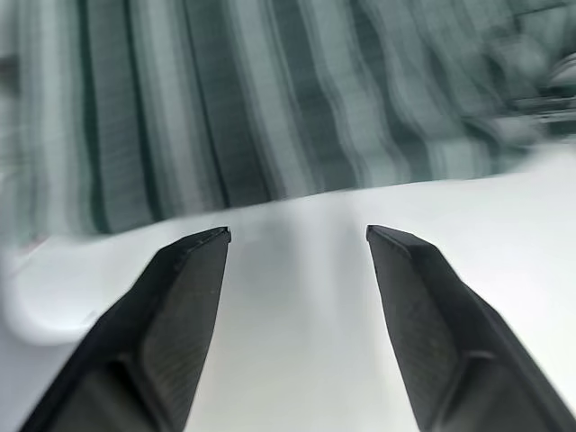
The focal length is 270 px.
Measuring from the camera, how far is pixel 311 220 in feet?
0.428

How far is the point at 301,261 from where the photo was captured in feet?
0.414

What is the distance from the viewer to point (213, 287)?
85 mm

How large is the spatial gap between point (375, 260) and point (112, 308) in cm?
7.5

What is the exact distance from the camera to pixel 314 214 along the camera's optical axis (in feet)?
0.429

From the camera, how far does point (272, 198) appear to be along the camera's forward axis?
13.3cm

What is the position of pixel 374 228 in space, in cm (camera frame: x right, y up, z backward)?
(3.0, 0.0, -9.5)

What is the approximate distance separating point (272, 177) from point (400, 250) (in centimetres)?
7.9

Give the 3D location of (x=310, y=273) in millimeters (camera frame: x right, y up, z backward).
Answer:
(10, -20, -125)

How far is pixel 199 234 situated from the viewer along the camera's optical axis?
3.34 inches

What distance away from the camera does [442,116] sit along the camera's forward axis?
0.145 metres

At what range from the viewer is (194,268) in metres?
0.071

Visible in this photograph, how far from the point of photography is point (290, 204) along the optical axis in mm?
132

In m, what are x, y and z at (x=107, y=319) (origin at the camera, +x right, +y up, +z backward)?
(-0.038, -0.019, -0.058)
